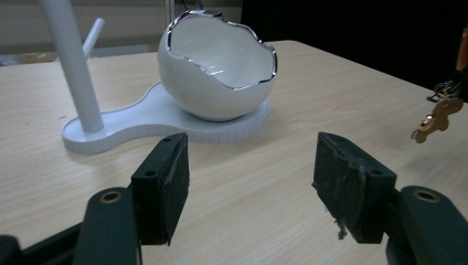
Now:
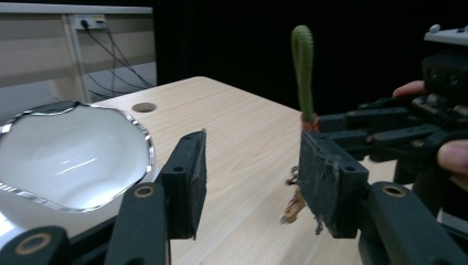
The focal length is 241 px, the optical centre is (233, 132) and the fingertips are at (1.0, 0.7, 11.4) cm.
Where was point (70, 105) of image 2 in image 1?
[216, 13]
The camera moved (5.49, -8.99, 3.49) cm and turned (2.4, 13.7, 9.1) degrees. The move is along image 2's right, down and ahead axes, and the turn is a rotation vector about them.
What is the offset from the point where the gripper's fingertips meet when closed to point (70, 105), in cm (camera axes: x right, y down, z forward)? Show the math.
Match in image 1: (216, 13)
Lens distortion: small
With the camera's turn undone = (216, 13) rotated by (-2.4, -13.7, -9.1) degrees = (138, 28)
Shift in y = 28 - 105 = -77 px
Pixels from centre = 28 - 132 = -104 px
Depth = (focal length * move down - pixels from centre * move ahead) / shift = (241 * (-8.99) - (-104) * 3.49) / (-77) = (-2166.59 - (-362.96)) / (-77) = -1803.63 / (-77) = 23.4 cm
Right of the camera ~ -16.1 cm
Down from the camera ~ -2.7 cm
Offset = (right, down, depth) - fingertips = (-16.1, -2.7, 23.4) - (1.0, 0.7, 11.4) = (-17.1, -3.4, 12.0) cm
Between the fingers? no
